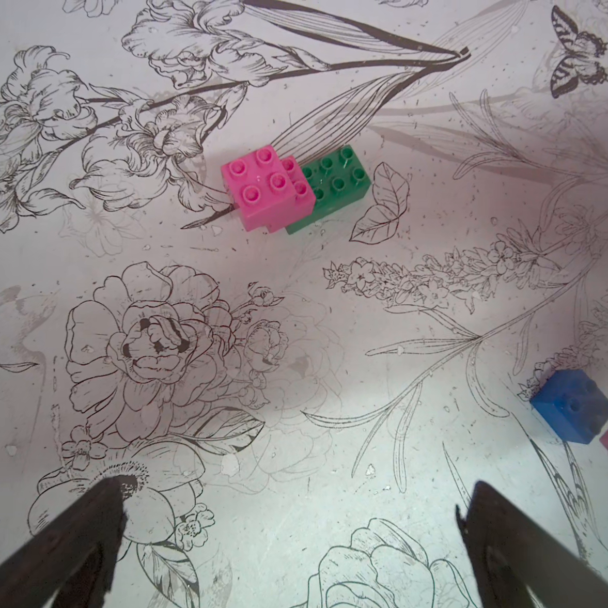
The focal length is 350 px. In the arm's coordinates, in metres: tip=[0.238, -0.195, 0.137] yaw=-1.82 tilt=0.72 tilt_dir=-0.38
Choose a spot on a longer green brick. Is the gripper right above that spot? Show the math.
Longer green brick: pixel (339, 180)
Going straight down, the gripper lands at: (274, 442)
Gap right in the picture ≈ 0.041 m
Gap up in the picture ≈ 0.157 m
Picture right, in the arm's axes = (cos(yaw), sin(yaw)) = (cos(-1.82), sin(-1.82)) = (-0.247, -0.969)
Picture up, in the arm's axes = (-sin(yaw), cos(yaw)) = (0.969, -0.247)
Move = gap right · picture right + gap up · picture up = 0.041 · (-0.247, -0.969) + 0.157 · (0.969, -0.247) = (0.142, -0.079) m
Target = tip + move = (0.238, -0.195) + (0.142, -0.079) = (0.380, -0.274) m
Distance to move = √(0.142² + (-0.079)²) = 0.162 m
Lined up (within 0.02 m)? 0.162 ≥ 0.02, so no
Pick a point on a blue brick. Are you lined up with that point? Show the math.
Blue brick: pixel (572, 408)
Going straight down, the gripper lands at: (274, 442)
Gap right in the picture ≈ 0.185 m
Gap up in the picture ≈ 0.018 m
Picture right, in the arm's axes = (cos(yaw), sin(yaw)) = (cos(-1.82), sin(-1.82)) = (-0.247, -0.969)
Picture up, in the arm's axes = (-sin(yaw), cos(yaw)) = (0.969, -0.247)
Move = gap right · picture right + gap up · picture up = 0.185 · (-0.247, -0.969) + 0.018 · (0.969, -0.247) = (-0.028, -0.184) m
Target = tip + move = (0.238, -0.195) + (-0.028, -0.184) = (0.210, -0.379) m
Distance to move = √((-0.028)² + (-0.184)²) = 0.186 m
Lined up (within 0.02 m)? 0.186 ≥ 0.02, so no
